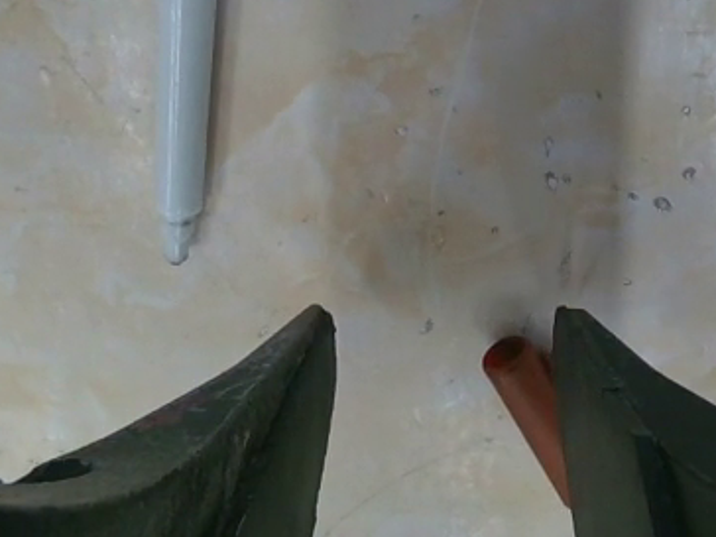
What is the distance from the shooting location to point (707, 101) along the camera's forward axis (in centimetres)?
12.5

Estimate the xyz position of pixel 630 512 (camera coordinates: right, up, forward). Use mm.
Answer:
(29, -26, 82)

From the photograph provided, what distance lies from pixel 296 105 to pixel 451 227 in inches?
1.47

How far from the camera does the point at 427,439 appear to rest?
0.181m

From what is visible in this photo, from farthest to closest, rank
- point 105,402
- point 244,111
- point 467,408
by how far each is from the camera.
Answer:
point 105,402
point 467,408
point 244,111

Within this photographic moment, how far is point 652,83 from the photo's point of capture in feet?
0.412

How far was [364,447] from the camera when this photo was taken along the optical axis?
186 mm

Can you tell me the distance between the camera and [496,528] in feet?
0.632

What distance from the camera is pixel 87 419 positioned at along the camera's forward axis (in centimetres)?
20.0

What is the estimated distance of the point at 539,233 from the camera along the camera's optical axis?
146 mm

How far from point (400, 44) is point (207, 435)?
2.96 inches

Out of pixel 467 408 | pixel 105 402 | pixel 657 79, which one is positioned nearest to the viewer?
pixel 657 79

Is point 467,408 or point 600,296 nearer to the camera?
point 600,296

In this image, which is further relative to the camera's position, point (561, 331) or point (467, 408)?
point (467, 408)

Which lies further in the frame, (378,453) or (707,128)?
(378,453)

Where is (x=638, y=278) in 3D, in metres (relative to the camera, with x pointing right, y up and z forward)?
(0.055, -0.002, 0.146)

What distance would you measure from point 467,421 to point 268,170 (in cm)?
7.2

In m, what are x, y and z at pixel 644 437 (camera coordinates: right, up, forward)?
(0.031, -0.018, 0.081)

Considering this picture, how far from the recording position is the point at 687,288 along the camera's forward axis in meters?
0.145

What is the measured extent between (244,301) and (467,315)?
0.156ft

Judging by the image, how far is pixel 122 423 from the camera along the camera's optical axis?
0.199 meters

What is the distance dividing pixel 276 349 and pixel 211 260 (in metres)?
0.049

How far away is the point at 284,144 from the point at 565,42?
0.182 ft
